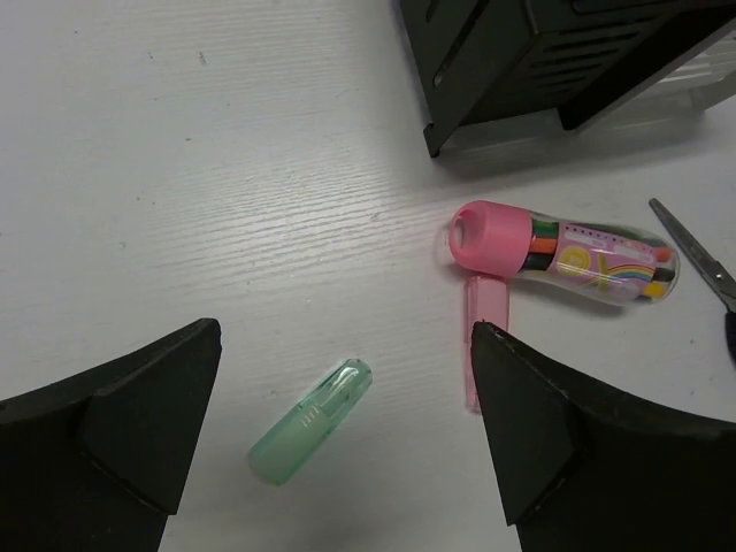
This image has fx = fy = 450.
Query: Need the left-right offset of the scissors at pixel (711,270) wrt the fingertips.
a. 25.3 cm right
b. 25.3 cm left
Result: a. 25.3 cm right
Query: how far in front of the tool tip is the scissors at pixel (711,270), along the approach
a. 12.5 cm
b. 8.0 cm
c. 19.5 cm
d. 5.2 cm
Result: a. 12.5 cm
